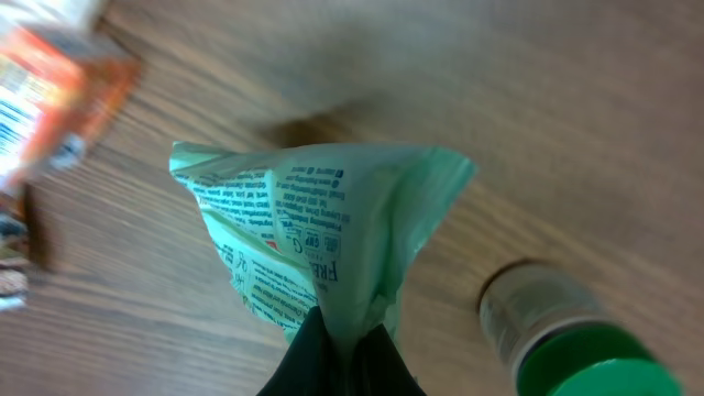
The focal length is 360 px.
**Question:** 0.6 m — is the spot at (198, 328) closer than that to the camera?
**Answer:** yes

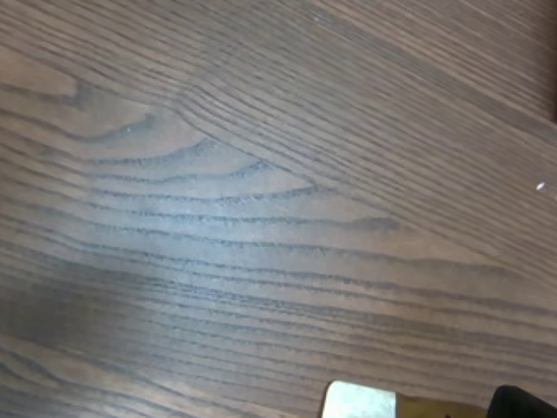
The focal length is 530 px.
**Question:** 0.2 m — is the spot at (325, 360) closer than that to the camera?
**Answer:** no

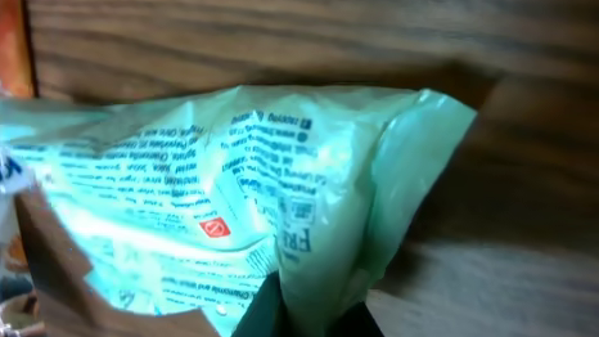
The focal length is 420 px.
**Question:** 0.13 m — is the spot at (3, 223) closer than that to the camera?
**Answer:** no

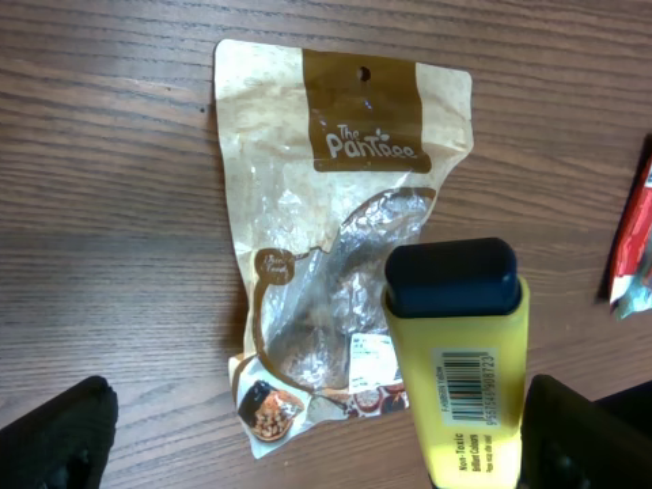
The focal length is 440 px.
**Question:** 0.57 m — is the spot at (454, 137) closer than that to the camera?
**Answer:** yes

